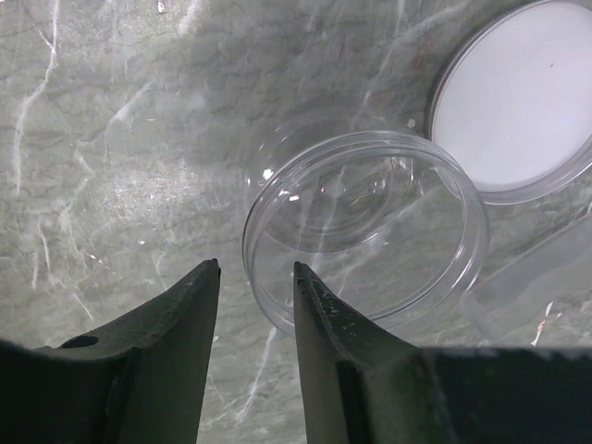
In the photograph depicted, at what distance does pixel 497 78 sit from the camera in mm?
169

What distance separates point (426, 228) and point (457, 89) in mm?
69

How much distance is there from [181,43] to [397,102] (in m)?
0.091

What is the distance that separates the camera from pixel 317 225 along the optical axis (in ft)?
0.652

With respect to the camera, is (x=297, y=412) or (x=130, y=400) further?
(x=297, y=412)

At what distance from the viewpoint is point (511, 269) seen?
0.229 m

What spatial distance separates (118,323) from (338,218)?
0.424 feet

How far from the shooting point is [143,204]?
0.182 m

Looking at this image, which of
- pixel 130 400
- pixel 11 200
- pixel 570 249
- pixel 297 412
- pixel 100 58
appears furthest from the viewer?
pixel 297 412

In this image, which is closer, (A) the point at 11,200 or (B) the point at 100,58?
(B) the point at 100,58

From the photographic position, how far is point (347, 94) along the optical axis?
0.550ft

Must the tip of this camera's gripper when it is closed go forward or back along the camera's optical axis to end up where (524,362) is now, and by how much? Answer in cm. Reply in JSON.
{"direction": "back", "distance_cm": 11.4}

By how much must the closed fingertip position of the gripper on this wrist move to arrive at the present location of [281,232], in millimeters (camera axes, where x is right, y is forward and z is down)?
(8, 50, -13)

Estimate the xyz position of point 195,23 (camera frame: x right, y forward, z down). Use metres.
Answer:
(-0.038, 0.147, -0.074)

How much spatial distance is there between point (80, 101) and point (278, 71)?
81mm

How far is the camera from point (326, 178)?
18.6cm

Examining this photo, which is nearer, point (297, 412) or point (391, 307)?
point (391, 307)

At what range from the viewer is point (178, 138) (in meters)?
0.168

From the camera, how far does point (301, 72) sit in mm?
161

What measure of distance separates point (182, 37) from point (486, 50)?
0.391 feet

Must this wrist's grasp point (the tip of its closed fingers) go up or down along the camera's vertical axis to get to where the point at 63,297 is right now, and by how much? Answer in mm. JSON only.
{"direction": "down", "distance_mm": 22}

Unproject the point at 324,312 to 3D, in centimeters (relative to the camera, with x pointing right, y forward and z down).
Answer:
(0.6, 9.5, 2.1)

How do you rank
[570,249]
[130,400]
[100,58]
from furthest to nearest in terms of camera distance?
[570,249], [100,58], [130,400]

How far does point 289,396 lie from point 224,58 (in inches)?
8.41

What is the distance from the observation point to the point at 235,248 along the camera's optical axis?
0.655 feet

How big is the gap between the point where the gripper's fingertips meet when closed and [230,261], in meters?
0.058

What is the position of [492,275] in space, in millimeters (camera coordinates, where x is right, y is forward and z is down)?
(110, 229, 30)
